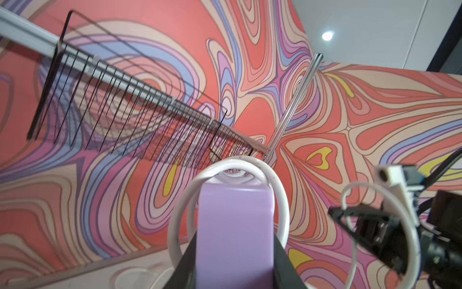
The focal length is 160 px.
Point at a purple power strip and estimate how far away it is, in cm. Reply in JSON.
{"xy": [234, 249], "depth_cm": 7.4}
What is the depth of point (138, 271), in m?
0.461
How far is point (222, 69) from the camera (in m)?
0.502
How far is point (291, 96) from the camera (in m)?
0.814
